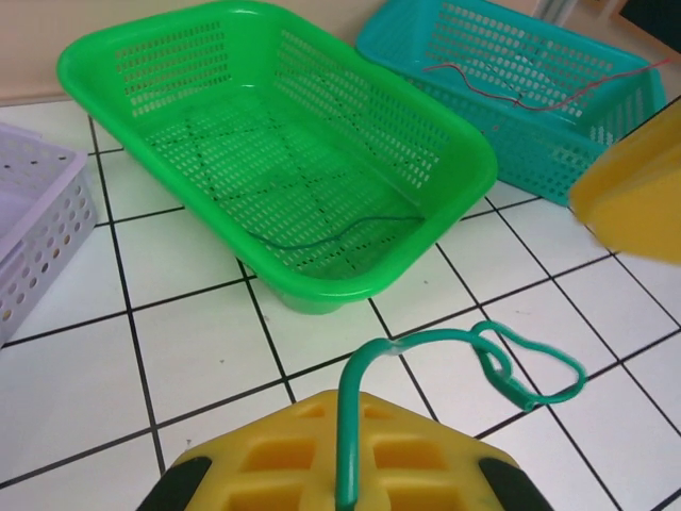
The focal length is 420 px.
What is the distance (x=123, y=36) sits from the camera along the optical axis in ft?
1.33

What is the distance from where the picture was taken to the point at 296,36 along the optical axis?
481 millimetres

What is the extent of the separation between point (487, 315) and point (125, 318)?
32.3 centimetres

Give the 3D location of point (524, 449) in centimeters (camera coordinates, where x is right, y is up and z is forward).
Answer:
(14.8, -15.3, 33.2)

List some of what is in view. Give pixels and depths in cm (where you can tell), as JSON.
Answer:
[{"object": "white tiled tabletop", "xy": [203, 352], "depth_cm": 33.6}, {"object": "thin green flexible cable", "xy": [500, 357]}, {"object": "thin red cable", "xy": [497, 97]}]

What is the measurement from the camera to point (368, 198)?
18.18 inches

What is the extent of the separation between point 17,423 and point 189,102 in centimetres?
36.9

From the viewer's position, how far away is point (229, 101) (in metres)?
0.52

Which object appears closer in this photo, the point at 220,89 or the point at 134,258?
the point at 134,258

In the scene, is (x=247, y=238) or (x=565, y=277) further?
(x=565, y=277)

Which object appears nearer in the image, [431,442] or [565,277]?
[431,442]

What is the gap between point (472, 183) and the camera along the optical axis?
373mm

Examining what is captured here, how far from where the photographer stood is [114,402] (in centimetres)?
30.3

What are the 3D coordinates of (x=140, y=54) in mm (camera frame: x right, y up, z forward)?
(-202, 208, 426)

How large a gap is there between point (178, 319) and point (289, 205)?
161mm

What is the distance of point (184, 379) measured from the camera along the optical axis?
1.055ft

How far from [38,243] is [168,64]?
0.25 m

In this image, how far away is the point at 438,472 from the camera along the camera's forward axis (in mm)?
61
